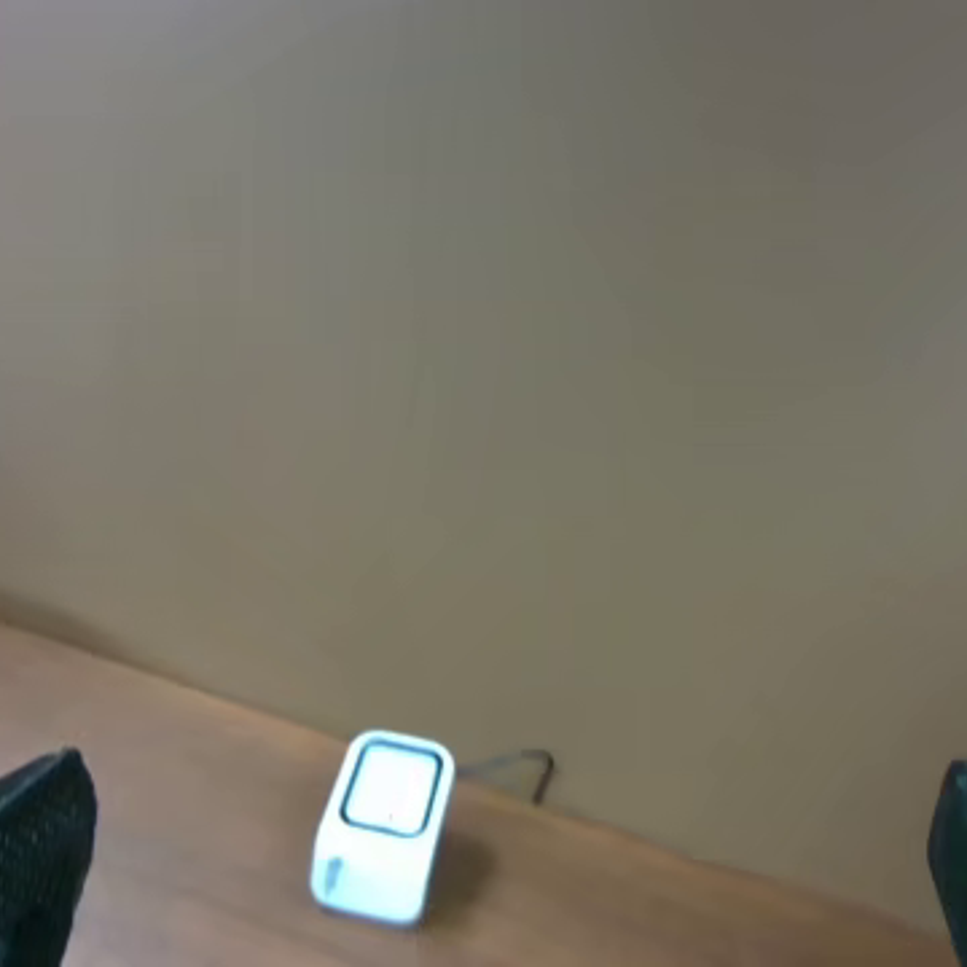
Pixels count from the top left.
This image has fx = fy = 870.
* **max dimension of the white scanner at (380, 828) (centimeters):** 14
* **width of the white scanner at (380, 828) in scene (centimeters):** 9
